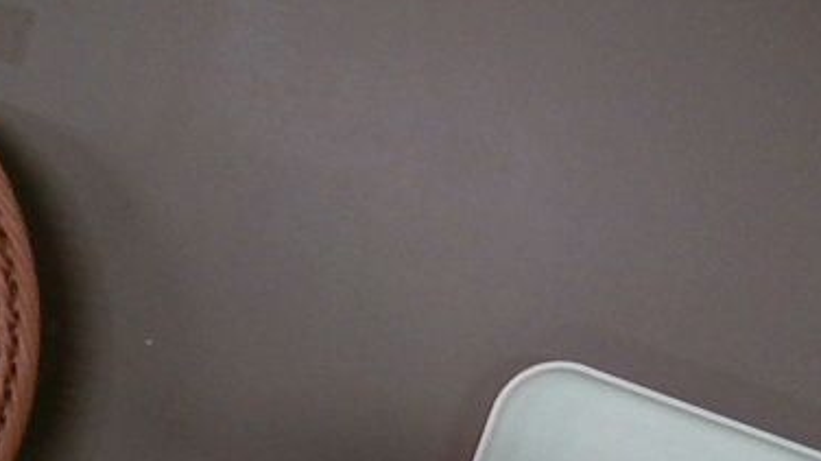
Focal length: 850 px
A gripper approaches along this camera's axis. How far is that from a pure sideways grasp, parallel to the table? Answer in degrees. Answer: 83 degrees
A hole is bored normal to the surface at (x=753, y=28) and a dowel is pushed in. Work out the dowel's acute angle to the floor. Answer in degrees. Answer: 90 degrees
